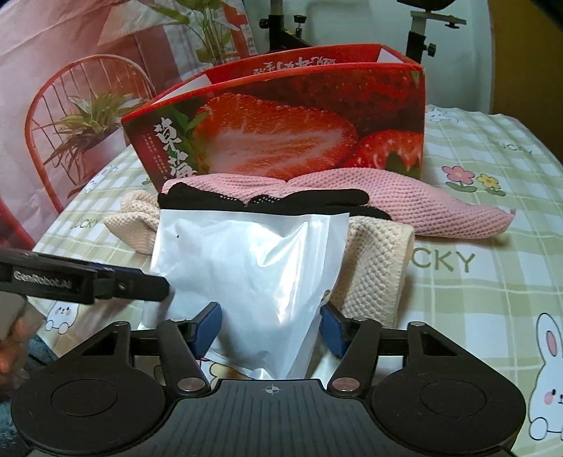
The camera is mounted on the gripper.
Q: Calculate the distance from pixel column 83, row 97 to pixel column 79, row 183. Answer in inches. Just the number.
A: 9.3
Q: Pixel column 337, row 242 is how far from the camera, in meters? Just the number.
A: 0.132
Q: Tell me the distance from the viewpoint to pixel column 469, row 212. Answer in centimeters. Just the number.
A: 15.9
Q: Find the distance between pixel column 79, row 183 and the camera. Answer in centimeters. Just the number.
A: 55.1
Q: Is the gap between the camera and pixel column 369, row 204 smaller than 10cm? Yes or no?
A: No.
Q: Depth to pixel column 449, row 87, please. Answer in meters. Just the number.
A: 0.822
